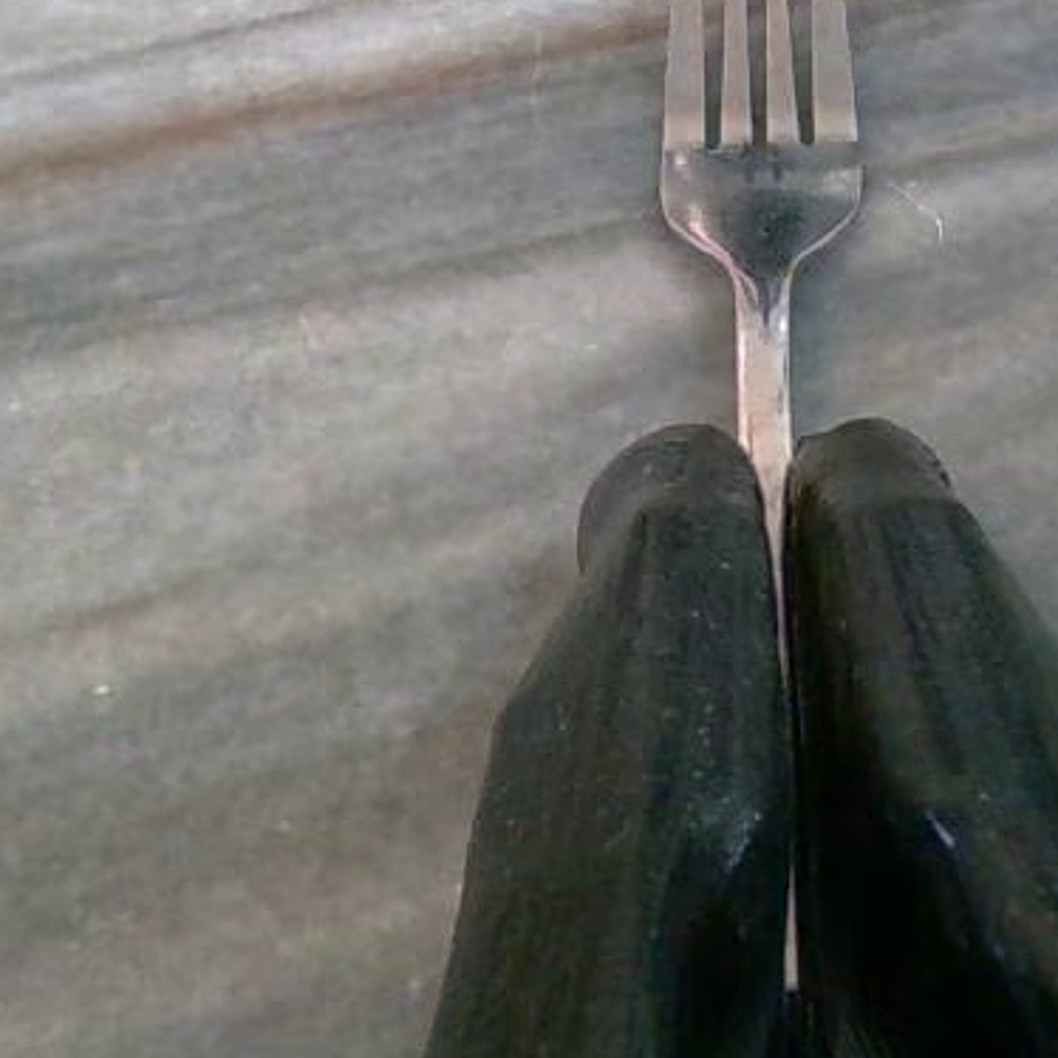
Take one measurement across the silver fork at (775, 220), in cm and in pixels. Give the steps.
Actual span ~ 2.1 cm
Edges: (669, 220), (847, 220)
Span in the image = 847 - 669 = 178 px
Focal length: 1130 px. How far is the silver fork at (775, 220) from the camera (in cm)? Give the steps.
Distance = focal length * actual span / span in the image = 1130 * 2.1 / 178 = 13.3 cm
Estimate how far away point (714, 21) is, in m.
0.156
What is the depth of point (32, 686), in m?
0.108
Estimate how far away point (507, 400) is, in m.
0.123
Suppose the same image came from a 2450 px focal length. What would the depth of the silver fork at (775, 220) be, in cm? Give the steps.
Distance = focal length * actual span / span in the image = 2450 * 2.1 / 178 = 28.9 cm
